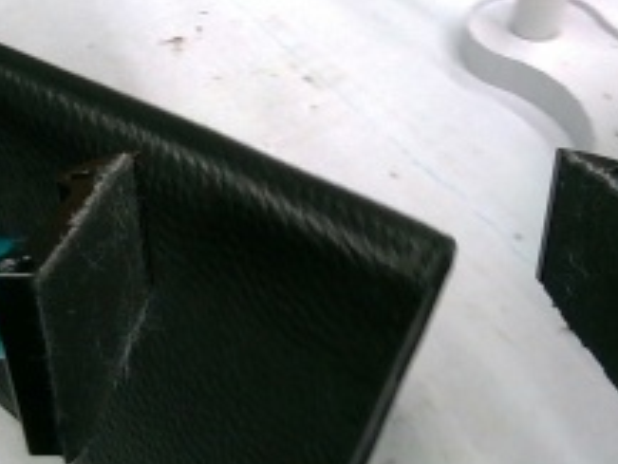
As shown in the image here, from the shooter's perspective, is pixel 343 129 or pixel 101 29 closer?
pixel 343 129

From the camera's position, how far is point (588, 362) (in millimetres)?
175

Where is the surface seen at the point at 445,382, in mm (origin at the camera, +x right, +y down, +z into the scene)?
(38, 42, 174)

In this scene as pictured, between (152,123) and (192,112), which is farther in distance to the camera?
(192,112)

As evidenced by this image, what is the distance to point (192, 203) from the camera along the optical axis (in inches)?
4.30

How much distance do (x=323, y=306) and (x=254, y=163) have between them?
0.030m

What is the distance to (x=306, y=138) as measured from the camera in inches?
9.65

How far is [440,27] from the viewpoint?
0.948 feet

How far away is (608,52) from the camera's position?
245mm

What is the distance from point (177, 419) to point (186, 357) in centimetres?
1.9

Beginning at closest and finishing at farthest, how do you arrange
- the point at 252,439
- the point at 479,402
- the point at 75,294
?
the point at 75,294, the point at 252,439, the point at 479,402

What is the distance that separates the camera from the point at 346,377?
100mm

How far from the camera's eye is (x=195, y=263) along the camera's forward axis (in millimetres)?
114

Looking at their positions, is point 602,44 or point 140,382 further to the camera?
point 602,44

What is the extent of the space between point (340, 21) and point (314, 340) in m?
0.232

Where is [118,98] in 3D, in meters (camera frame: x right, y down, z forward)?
(-0.036, -0.026, 0.117)

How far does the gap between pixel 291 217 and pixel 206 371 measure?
0.127 feet

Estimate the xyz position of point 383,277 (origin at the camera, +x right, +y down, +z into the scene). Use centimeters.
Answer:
(1.2, 0.7, 10.1)

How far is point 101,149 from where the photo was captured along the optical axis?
115 mm

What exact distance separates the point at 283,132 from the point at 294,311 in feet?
0.518

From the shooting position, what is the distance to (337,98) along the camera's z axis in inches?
10.25

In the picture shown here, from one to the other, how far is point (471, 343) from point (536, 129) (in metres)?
0.099

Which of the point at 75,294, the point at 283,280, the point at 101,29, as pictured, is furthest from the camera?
the point at 101,29
